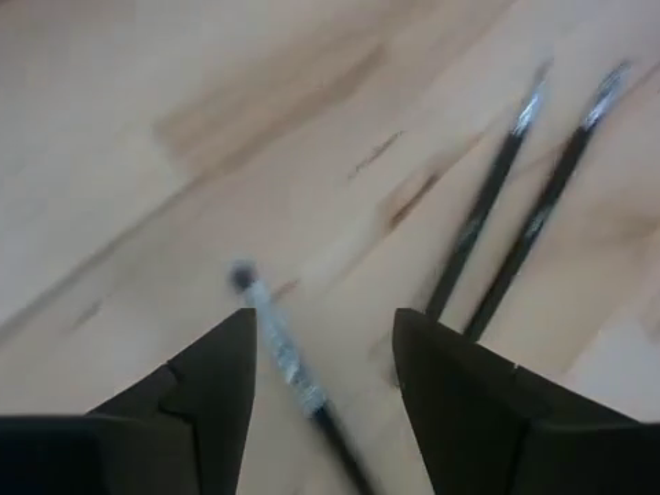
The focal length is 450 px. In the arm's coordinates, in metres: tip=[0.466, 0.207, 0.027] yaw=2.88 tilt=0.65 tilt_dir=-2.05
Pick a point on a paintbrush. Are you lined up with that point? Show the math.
Paintbrush: at (289, 360)
Spot straight below the gripper: (310, 340)
Offset right in the image: about -0.007 m
Offset up in the image: about -0.006 m
Image right, in the arm's axes = (cos(yaw), sin(yaw)) = (cos(2.88), sin(2.88)) = (-0.966, 0.259)
Image up, in the arm's axes = (-sin(yaw), cos(yaw)) = (-0.259, -0.966)
Move = offset right * image right + offset up * image up = -0.007 * (-0.966, 0.259) + (-0.006) * (-0.259, -0.966) = (0.008, 0.004) m
Goal = tip + move = (0.466, 0.207) + (0.008, 0.004) = (0.474, 0.211) m
Length of the move = sqrt(0.008^2 + 0.004^2) = 0.009 m
Lined up (within 0.02 m)? 0.009 < 0.02, so yes
